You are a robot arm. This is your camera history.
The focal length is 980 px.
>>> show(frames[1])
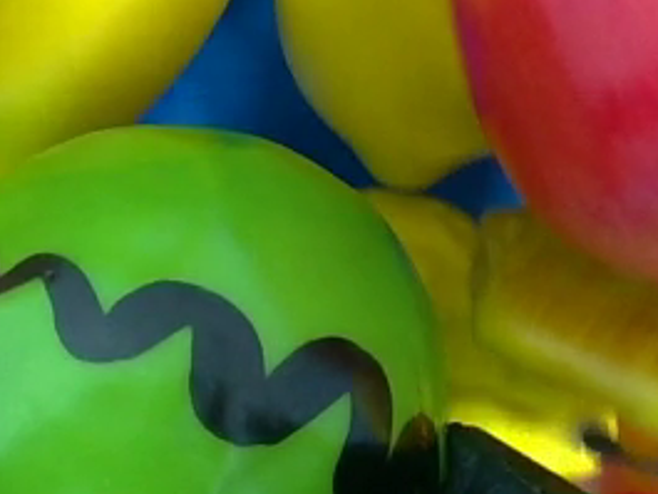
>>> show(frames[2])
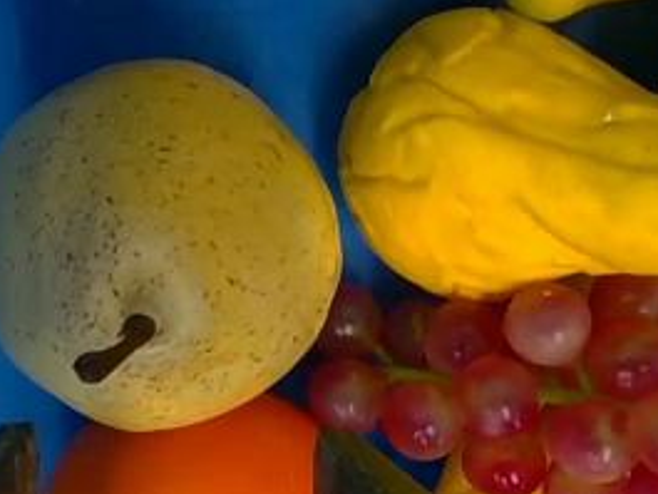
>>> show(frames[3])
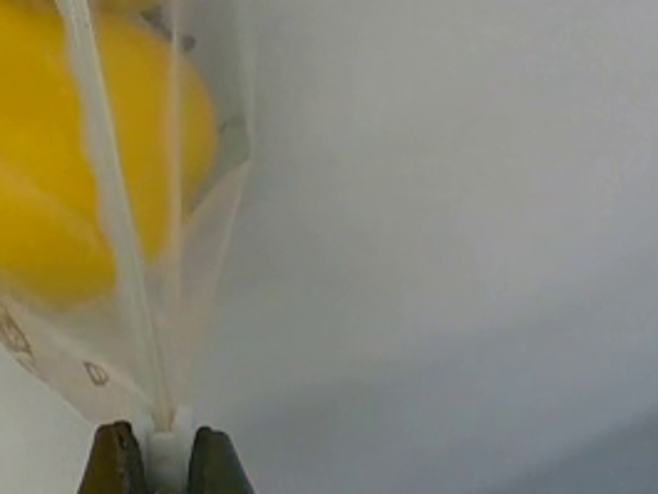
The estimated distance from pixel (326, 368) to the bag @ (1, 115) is 210 mm.
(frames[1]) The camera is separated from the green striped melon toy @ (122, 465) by 105 mm.
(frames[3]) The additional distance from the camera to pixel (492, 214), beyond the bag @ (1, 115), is 223 mm.
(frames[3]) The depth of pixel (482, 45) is 436 mm.
